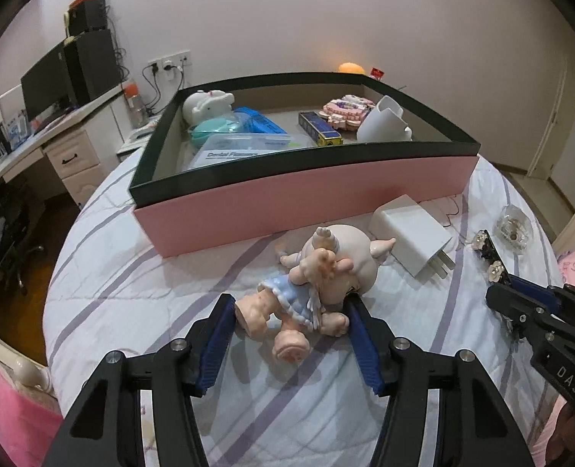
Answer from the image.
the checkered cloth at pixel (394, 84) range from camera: Not in view.
camera depth of the point at (231, 391): 9.3 cm.
the white toy at pixel (209, 102) distance to camera: 22.1 cm.
